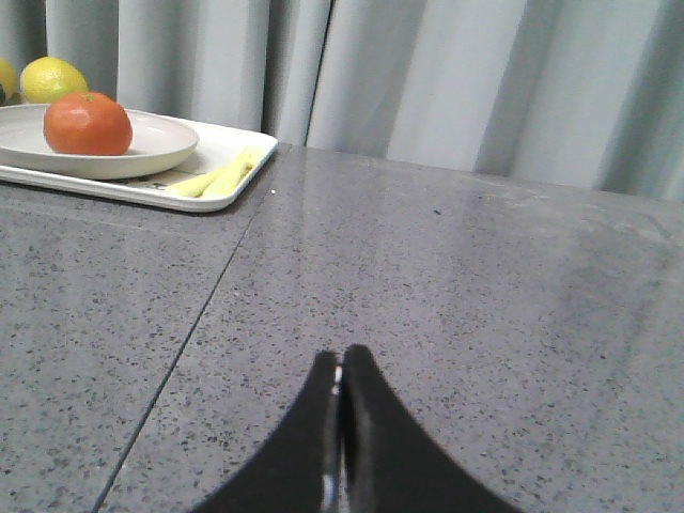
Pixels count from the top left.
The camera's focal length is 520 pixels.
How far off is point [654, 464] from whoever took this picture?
Approximately 9.4 inches.

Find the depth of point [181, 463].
7.9 inches, roughly.

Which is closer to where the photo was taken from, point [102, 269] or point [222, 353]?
Should be point [222, 353].

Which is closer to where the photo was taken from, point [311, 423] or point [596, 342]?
It's point [311, 423].

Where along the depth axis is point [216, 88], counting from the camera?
Close to 26.5 inches.

